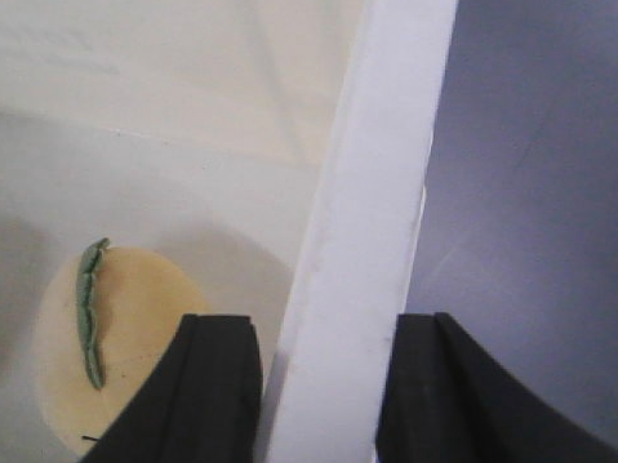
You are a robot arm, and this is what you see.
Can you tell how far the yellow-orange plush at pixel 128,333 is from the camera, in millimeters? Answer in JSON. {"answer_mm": 251}
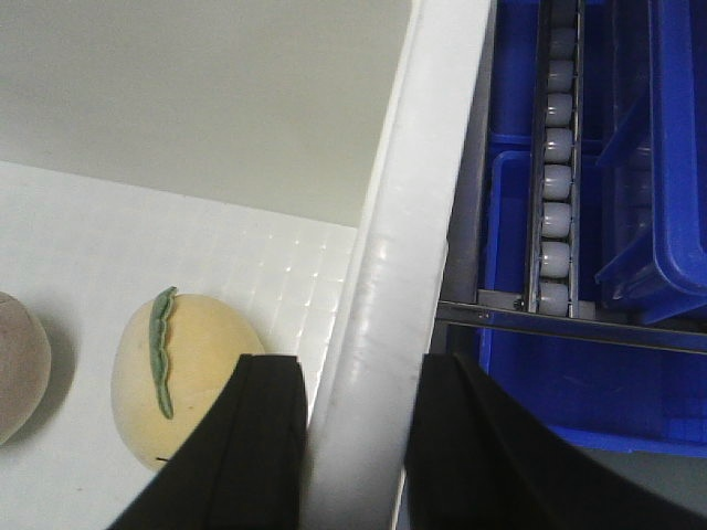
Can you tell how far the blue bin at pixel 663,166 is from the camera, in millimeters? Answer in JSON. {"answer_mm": 277}
